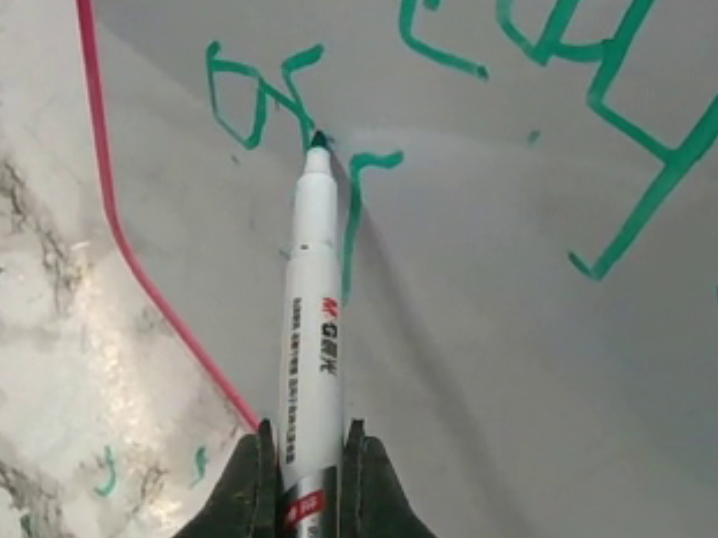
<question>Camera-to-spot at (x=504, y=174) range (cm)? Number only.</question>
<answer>14.7</answer>
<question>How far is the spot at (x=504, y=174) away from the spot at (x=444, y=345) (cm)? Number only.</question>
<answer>5.1</answer>
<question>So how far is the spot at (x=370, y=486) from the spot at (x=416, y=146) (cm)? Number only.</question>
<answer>7.0</answer>
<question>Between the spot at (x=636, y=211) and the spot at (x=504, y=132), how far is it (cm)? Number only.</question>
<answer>2.5</answer>
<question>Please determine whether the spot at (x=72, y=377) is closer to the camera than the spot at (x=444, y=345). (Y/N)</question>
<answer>N</answer>
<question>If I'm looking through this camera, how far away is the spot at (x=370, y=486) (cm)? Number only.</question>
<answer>11.3</answer>
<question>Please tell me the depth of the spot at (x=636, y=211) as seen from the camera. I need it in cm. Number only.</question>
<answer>12.8</answer>
